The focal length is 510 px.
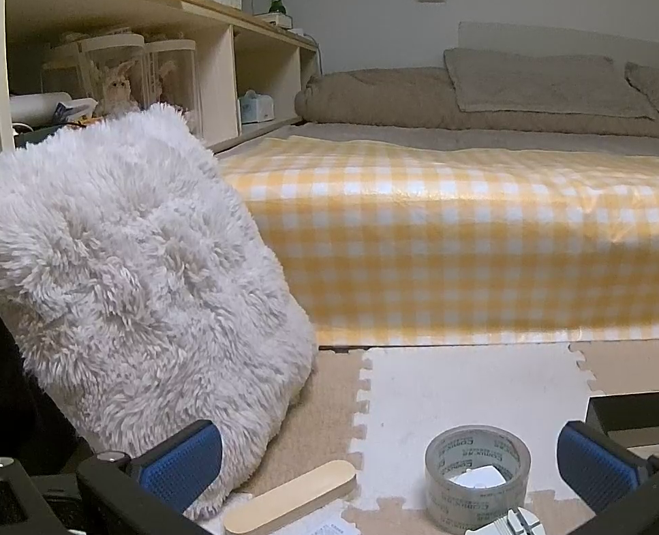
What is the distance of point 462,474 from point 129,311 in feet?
1.090

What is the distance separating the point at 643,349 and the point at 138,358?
2.114 feet

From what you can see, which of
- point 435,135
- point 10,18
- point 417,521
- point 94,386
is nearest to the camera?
point 94,386

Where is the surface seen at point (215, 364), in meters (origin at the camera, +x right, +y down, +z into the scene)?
(-0.106, 0.087, 0.455)

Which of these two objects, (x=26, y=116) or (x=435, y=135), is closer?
(x=26, y=116)

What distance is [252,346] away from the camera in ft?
1.623

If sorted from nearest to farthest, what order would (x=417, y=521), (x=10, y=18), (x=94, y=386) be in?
(x=94, y=386)
(x=417, y=521)
(x=10, y=18)

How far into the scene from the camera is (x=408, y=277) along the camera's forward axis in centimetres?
65.8

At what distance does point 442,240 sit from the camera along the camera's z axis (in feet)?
2.034

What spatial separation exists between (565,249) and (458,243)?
0.140 metres

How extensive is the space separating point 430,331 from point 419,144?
2.836ft

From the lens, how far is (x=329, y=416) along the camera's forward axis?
1.859 ft

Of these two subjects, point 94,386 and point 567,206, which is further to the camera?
point 567,206

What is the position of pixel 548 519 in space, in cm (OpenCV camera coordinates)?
(18.9, 22.2, 37.9)

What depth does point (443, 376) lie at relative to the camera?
2.052ft

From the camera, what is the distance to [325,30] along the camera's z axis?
6.323 feet

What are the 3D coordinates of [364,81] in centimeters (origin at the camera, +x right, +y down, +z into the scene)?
(11.4, -66.8, 173.7)

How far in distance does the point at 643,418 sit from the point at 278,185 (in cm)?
50.8

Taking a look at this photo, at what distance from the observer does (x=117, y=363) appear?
38.3cm

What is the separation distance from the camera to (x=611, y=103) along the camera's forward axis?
1569mm

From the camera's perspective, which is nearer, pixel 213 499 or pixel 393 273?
pixel 213 499

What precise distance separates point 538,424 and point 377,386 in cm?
20.4

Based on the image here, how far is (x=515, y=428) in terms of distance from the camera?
510 millimetres
